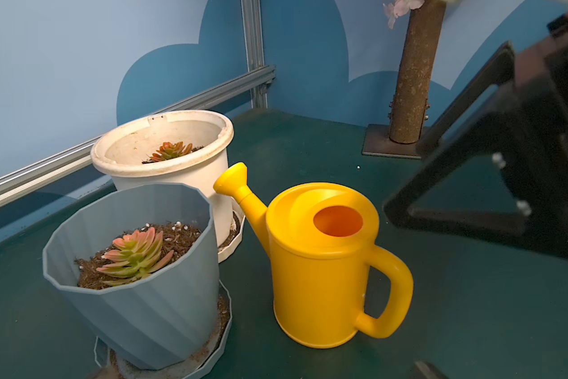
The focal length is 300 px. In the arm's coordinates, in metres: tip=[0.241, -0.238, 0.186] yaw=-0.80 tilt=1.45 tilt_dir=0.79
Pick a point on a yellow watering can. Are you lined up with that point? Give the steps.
Yellow watering can: at (316, 228)
Where the gripper would land if lowered vertically: below the picture
Gap right in the picture ≈ 0.036 m
Gap up in the picture ≈ 0.136 m
Picture right, in the arm's axes = (cos(yaw), sin(yaw)) = (cos(-0.80), sin(-0.80)) = (0.697, -0.717)
Picture up, in the arm's axes = (-sin(yaw), cos(yaw)) = (0.717, 0.697)
Move = gap right × picture right + gap up × picture up = 0.036 × (0.697, -0.717) + 0.136 × (0.717, 0.697) = (0.123, 0.069) m
Target = tip + move = (0.241, -0.238) + (0.123, 0.069) = (0.364, -0.169) m
Distance to move = √(0.123² + 0.069²) = 0.141 m
Lined up (within 0.02 m)? 0.141 ≥ 0.02, so no
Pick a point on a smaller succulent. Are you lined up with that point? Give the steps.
Smaller succulent: at (136, 252)
Where the gripper would land if lowered vertically: below the picture
Gap right in the picture ≈ -0.116 m
Gap up in the picture ≈ 0.136 m
Picture right, in the arm's axes = (cos(yaw), sin(yaw)) = (cos(-0.80), sin(-0.80)) = (0.697, -0.717)
Picture up, in the arm's axes = (-sin(yaw), cos(yaw)) = (0.717, 0.697)
Move = gap right × picture right + gap up × picture up = -0.116 × (0.697, -0.717) + 0.136 × (0.717, 0.697) = (0.017, 0.178) m
Target = tip + move = (0.241, -0.238) + (0.017, 0.178) = (0.258, -0.060) m
Distance to move = √(0.017² + 0.178²) = 0.179 m
Lined up (within 0.02 m)? 0.179 ≥ 0.02, so no
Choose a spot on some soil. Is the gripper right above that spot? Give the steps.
Soil: at (178, 234)
Where the gripper would land if lowered vertically: below the picture
Gap right in the picture ≈ -0.092 m
Gap up in the picture ≈ 0.175 m
Picture right, in the arm's axes = (cos(yaw), sin(yaw)) = (cos(-0.80), sin(-0.80)) = (0.697, -0.717)
Picture up, in the arm's axes = (-sin(yaw), cos(yaw)) = (0.717, 0.697)
Move = gap right × picture right + gap up × picture up = -0.092 × (0.697, -0.717) + 0.175 × (0.717, 0.697) = (0.061, 0.188) m
Target = tip + move = (0.241, -0.238) + (0.061, 0.188) = (0.302, -0.050) m
Distance to move = √(0.061² + 0.188²) = 0.198 m
Lined up (within 0.02 m)? 0.198 ≥ 0.02, so no
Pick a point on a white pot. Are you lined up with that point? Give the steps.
White pot: at (127, 144)
Where the gripper would land if lowered vertically: below the picture
Gap right in the picture ≈ -0.186 m
Gap up in the picture ≈ 0.311 m
Picture right, in the arm's axes = (cos(yaw), sin(yaw)) = (cos(-0.80), sin(-0.80)) = (0.697, -0.717)
Picture up, in the arm's axes = (-sin(yaw), cos(yaw)) = (0.717, 0.697)
Move = gap right × picture right + gap up × picture up = -0.186 × (0.697, -0.717) + 0.311 × (0.717, 0.697) = (0.093, 0.350) m
Target = tip + move = (0.241, -0.238) + (0.093, 0.350) = (0.334, 0.112) m
Distance to move = √(0.093² + 0.350²) = 0.362 m
Lined up (within 0.02 m)? 0.362 ≥ 0.02, so no
